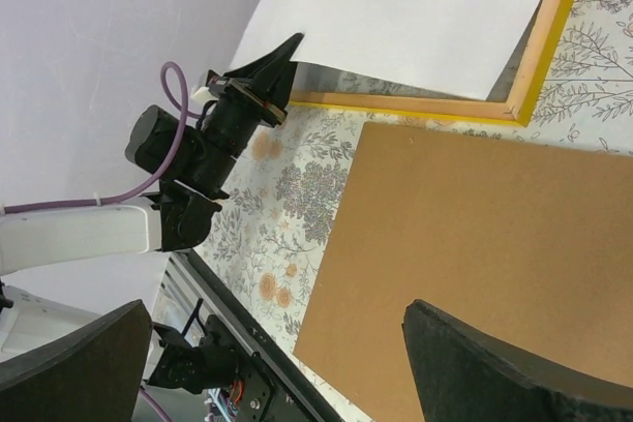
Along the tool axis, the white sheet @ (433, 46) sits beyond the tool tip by 0.345 meters.
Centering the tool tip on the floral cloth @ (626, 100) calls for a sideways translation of 0.260 meters to the right.
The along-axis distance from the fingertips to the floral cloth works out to 0.217 meters.
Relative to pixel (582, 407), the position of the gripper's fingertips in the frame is higher.
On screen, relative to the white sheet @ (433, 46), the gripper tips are lower.
